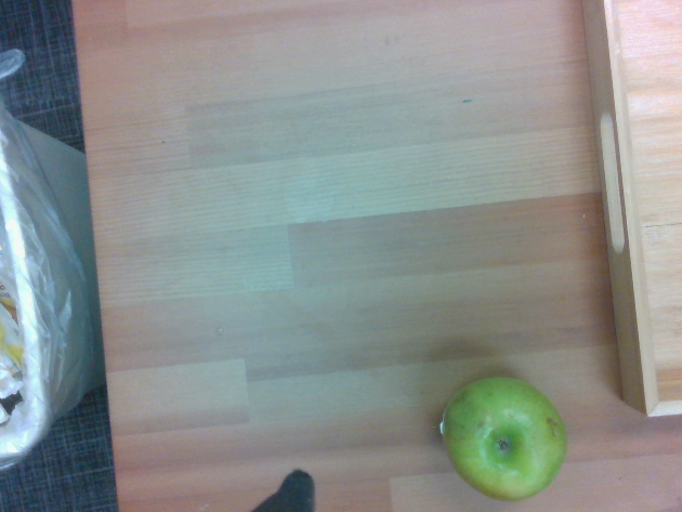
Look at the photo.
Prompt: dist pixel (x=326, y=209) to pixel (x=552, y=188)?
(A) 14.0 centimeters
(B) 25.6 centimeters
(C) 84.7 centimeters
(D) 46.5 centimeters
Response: A

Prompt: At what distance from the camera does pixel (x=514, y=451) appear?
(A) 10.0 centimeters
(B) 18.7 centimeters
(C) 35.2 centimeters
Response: C

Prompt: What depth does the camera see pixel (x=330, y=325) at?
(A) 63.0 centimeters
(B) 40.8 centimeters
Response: B

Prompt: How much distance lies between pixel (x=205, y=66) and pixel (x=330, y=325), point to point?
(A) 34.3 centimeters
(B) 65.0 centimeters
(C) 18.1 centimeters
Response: C

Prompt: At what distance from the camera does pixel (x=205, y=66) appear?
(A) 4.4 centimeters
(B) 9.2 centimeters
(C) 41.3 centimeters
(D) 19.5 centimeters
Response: C

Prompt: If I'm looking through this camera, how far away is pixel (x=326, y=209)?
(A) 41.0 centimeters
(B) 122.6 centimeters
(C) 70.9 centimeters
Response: A

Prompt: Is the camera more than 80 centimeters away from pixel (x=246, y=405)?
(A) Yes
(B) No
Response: B

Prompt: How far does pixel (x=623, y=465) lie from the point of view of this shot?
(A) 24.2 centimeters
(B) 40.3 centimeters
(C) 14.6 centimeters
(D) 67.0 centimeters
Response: B

